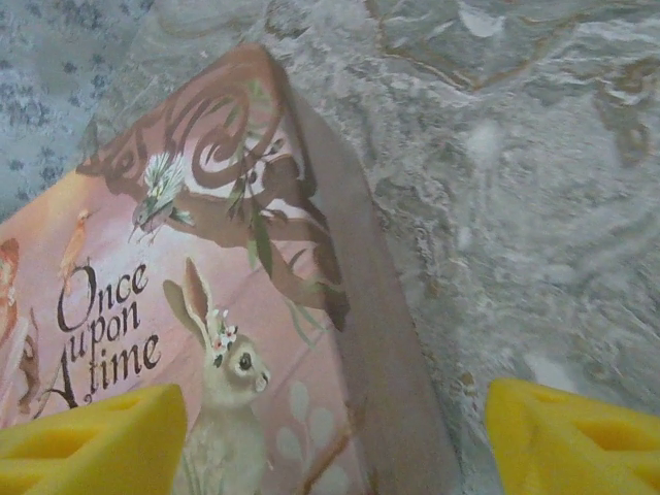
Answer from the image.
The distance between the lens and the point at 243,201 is 12.7 centimeters.
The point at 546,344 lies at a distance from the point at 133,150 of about 18.2 centimeters.
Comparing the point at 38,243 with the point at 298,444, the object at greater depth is the point at 38,243.
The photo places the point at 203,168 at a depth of 14.0 centimeters.
